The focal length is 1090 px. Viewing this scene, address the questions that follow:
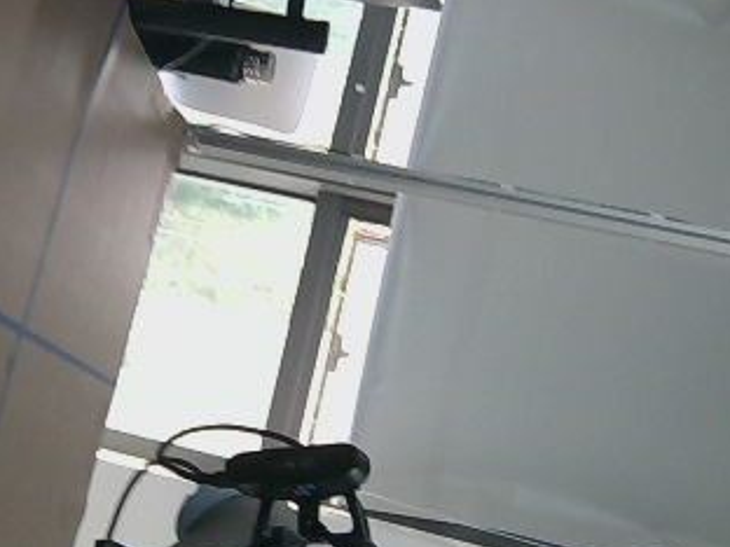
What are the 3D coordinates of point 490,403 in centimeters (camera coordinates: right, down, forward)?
(32.1, 33.6, 283.7)

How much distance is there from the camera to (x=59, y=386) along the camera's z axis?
4.299 ft

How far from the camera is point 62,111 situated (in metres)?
1.145

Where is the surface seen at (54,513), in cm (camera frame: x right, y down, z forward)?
(-40.7, 31.6, 138.8)

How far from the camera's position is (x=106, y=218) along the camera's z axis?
4.419 feet

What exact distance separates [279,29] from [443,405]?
1.661 meters

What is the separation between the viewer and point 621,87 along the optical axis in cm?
306.7

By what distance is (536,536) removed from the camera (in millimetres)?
2757

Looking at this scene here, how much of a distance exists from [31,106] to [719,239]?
37.34 inches

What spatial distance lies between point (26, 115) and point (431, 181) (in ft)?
2.249

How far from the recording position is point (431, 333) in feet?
9.467

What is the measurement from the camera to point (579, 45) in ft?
10.159

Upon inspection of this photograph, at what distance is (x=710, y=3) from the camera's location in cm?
311.2

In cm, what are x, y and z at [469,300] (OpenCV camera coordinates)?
(27.1, 7.2, 289.9)

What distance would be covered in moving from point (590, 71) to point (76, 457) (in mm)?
2091

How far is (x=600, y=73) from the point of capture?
10.100 ft
